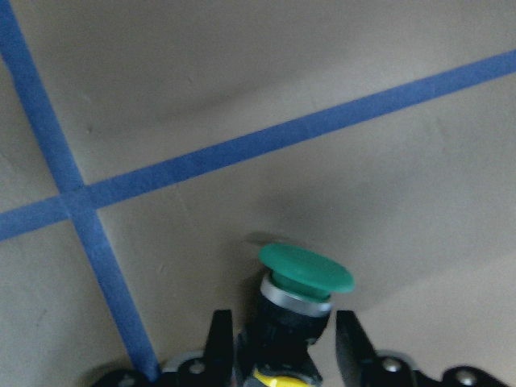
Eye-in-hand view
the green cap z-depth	13.3 centimetres
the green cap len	3.6 centimetres
